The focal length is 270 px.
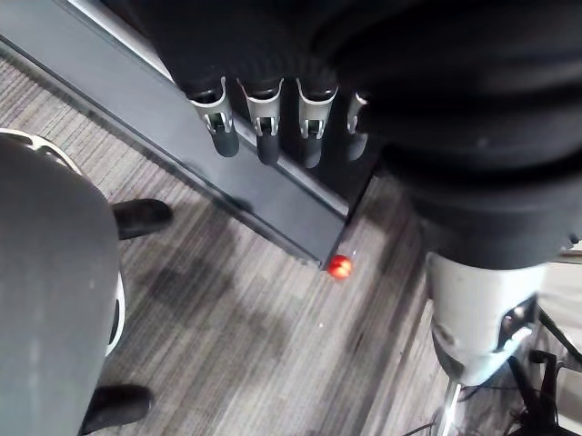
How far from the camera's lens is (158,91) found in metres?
0.447

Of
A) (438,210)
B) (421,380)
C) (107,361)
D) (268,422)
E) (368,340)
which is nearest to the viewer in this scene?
(438,210)

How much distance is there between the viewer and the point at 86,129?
510 mm

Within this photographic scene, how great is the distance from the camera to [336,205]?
0.581 metres

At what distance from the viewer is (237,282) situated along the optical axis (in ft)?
2.069

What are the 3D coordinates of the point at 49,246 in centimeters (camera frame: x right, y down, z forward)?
(-13.8, 1.2, 15.3)

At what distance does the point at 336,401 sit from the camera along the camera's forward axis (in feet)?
2.414

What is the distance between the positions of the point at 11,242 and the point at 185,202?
1.526 ft

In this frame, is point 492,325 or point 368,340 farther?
point 368,340

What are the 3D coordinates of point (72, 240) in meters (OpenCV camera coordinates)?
(-0.136, 0.009, 0.166)

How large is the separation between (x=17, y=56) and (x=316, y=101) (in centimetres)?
50.1

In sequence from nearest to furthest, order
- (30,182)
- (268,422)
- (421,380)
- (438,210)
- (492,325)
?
(438,210)
(492,325)
(30,182)
(268,422)
(421,380)

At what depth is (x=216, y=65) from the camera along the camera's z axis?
0.081 m

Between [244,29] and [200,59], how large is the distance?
20mm

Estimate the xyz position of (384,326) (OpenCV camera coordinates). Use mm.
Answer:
(252, 297, 812)

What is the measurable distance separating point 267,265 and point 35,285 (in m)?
0.528

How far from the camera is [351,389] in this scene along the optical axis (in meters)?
0.756

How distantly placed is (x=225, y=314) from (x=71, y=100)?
509 mm

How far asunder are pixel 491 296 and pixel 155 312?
609 millimetres

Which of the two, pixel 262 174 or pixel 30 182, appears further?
pixel 262 174

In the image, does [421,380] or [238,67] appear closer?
[238,67]

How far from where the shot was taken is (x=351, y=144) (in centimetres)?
15.3

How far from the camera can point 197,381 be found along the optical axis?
0.589 metres
